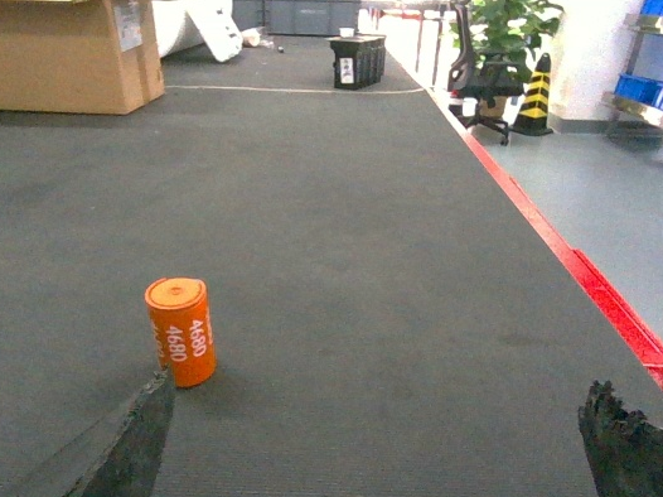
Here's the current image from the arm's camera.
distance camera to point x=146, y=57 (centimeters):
126.8
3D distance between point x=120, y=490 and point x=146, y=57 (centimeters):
136.5
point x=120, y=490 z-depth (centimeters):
7.5
